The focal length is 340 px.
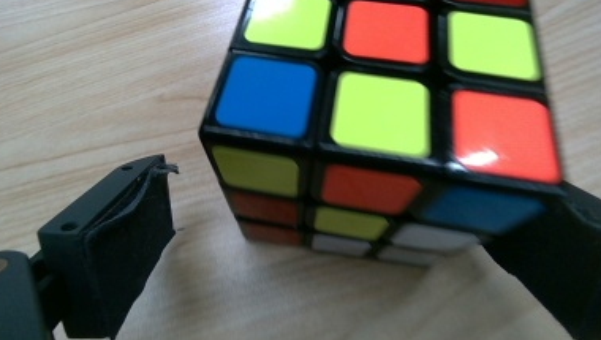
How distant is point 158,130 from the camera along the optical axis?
120mm

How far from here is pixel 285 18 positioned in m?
0.06

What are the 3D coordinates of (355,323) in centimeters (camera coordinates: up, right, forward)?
(-4.2, 1.5, 9.5)

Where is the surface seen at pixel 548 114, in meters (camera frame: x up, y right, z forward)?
(0.008, 0.037, 0.053)

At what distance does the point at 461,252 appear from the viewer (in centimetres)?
10.4

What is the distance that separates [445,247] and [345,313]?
1.43 inches

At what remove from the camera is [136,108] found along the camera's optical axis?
0.407 feet

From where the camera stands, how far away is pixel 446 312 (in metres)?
0.10

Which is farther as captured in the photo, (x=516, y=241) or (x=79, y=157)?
(x=79, y=157)

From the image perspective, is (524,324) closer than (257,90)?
No

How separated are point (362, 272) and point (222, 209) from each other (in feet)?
0.15

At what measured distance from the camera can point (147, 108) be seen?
0.12 metres

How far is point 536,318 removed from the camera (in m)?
0.10

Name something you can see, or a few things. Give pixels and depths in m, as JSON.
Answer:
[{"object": "cube", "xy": [383, 119], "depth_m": 0.052}]

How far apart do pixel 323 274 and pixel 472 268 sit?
43mm

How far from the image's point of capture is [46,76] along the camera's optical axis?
5.10 inches

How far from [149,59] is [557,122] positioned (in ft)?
0.51
